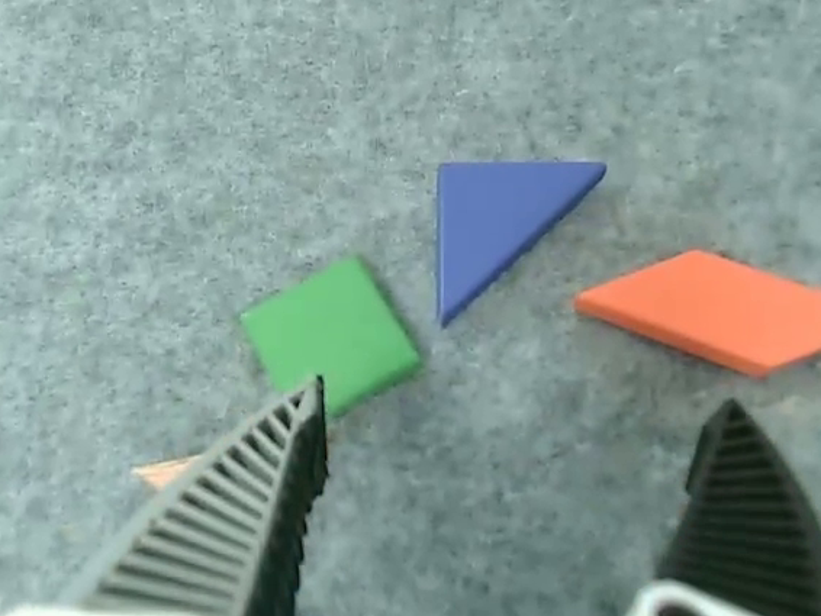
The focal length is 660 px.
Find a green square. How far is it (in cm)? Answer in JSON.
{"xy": [328, 332], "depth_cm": 15.7}
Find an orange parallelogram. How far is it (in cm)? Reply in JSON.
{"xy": [724, 310], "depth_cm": 15.4}
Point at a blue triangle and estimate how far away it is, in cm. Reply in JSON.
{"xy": [499, 221], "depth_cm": 16.7}
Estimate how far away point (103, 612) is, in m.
0.07
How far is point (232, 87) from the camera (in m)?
0.20
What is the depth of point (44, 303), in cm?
17.4
